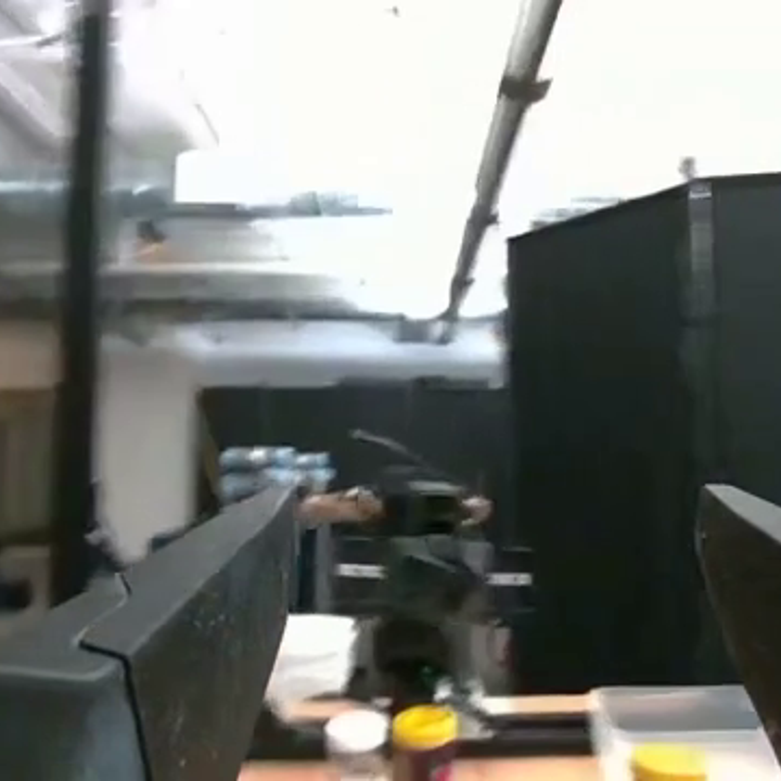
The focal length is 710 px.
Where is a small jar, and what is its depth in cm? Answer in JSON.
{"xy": [424, 725], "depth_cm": 53.5}
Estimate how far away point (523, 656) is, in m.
1.72
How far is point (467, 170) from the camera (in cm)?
347.9
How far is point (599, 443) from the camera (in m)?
1.60
